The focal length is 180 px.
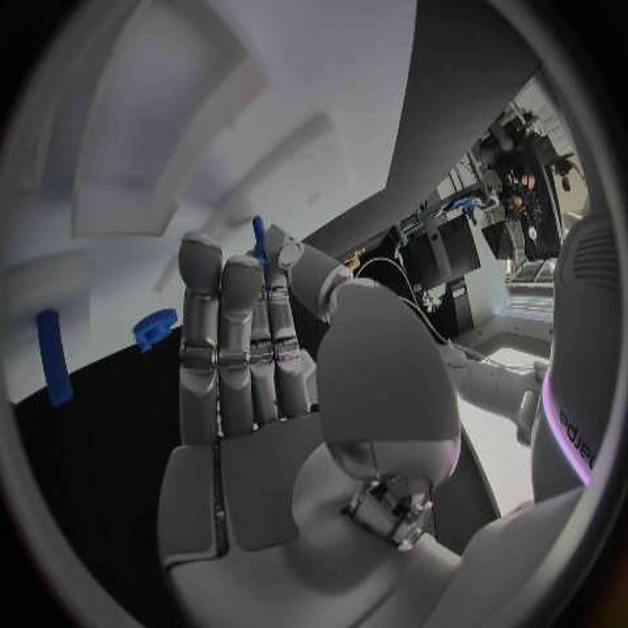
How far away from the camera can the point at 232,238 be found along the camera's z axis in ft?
0.45

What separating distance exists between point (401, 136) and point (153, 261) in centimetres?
20.7

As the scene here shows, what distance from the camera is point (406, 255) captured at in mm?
1093

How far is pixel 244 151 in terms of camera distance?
66 mm

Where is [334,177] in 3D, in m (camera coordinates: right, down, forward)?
(0.021, -0.090, 0.128)

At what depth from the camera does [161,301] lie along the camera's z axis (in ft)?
0.50

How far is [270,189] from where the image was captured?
0.340 feet

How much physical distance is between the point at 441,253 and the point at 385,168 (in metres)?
1.07

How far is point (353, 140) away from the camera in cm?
9.3

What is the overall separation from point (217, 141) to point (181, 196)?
0.102ft

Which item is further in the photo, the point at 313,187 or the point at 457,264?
the point at 457,264

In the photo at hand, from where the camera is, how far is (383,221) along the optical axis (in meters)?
0.42

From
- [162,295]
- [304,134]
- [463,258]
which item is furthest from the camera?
[463,258]

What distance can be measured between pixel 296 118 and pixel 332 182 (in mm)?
78

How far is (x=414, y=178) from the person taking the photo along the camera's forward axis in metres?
0.20

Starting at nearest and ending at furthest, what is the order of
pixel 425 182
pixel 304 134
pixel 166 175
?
pixel 166 175 → pixel 304 134 → pixel 425 182

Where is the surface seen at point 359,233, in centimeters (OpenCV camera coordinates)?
(12.6, -16.1, 41.5)

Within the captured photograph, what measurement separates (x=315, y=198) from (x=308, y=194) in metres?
0.01

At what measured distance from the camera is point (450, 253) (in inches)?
33.97

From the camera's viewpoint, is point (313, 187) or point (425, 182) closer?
point (313, 187)

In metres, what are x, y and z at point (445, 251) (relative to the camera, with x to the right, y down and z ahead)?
(0.852, -0.308, 0.878)

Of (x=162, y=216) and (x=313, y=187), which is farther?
(x=313, y=187)

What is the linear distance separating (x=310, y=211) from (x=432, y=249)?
3.645 feet
